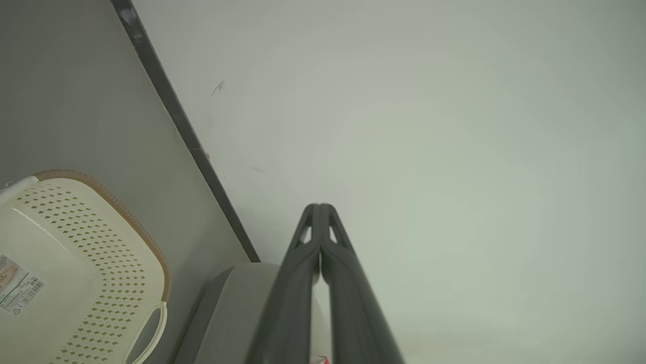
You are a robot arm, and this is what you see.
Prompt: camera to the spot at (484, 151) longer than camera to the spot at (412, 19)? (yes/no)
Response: Yes.

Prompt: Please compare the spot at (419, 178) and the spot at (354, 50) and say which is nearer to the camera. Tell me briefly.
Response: The spot at (354, 50) is the nearer one.

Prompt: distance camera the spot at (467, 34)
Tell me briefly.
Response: Approximately 14.3 in.

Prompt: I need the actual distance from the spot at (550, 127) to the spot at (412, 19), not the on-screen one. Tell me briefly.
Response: Straight line: 12.1 in.

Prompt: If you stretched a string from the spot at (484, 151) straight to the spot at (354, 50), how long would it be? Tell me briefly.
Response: Looks like 11.9 in.

